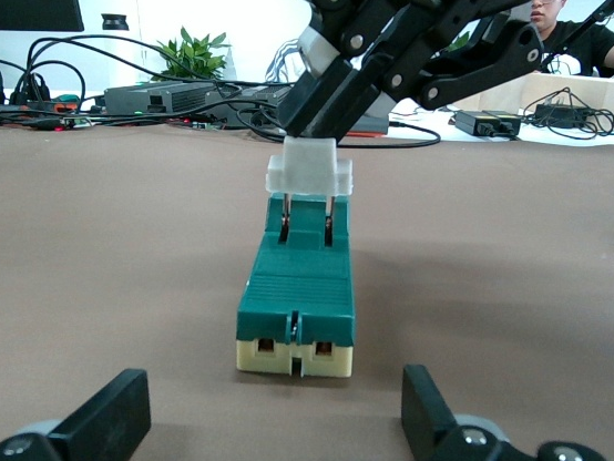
Find the distance between the surface at (549, 131) and the camera. I need it in centimetres. Number only.
76.6
Work out which of the surface at (415, 38) and the surface at (124, 103) is closer to the camera.
surface at (415, 38)
The surface at (278, 362) closer than the surface at (563, 187)?
Yes.
Find the distance between the surface at (319, 333) and the camera. I need it in centimetres. Number only.
15.6
Find the distance between the surface at (415, 38) and the surface at (563, 187). I need it in centimetres. Number only.
30.8
I want to know how far the surface at (267, 441) is from the camera. I need it in centimetres. Number only.
13.8
